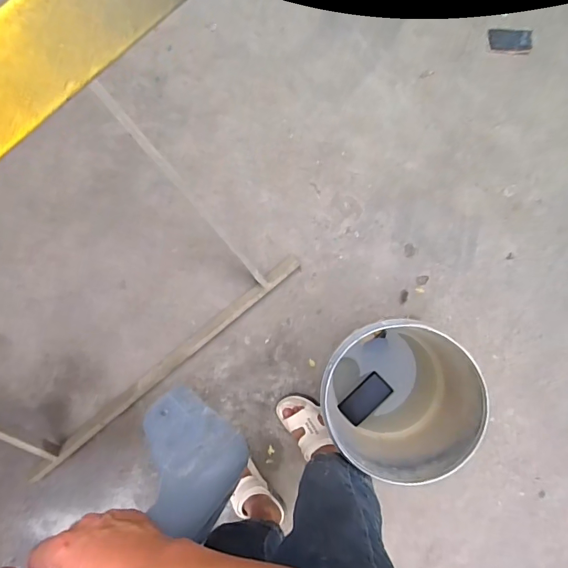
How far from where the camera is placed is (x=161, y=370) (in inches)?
45.10

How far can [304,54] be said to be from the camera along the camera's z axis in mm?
1182

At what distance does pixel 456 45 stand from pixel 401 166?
1.254 ft

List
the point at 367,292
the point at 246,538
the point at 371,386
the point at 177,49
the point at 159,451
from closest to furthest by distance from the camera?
the point at 159,451
the point at 246,538
the point at 371,386
the point at 367,292
the point at 177,49

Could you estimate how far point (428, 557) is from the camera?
1063mm

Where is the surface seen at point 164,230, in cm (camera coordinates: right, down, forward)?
(-34.8, -15.5, 117.6)

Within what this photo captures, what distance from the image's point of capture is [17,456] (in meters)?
1.167

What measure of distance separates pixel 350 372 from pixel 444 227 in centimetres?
46.6

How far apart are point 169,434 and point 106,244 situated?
0.754 meters

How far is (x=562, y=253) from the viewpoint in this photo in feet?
3.470

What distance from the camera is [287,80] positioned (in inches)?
46.58

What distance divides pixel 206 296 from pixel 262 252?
0.202m

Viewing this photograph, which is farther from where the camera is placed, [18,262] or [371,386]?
[18,262]

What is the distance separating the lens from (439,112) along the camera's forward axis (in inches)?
45.29

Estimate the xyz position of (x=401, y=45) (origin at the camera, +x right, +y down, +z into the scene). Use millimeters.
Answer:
(341, -691, 1176)

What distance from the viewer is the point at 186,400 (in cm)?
62.3

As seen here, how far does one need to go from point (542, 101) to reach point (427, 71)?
12.53 inches

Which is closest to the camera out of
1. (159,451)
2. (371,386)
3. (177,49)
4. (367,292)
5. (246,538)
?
(159,451)

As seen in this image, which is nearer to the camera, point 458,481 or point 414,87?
point 458,481

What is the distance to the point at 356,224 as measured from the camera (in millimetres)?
1130

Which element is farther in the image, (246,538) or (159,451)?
(246,538)

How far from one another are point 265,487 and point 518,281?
86.7 cm

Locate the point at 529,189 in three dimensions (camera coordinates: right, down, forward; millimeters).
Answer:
(668, -256, 1103)
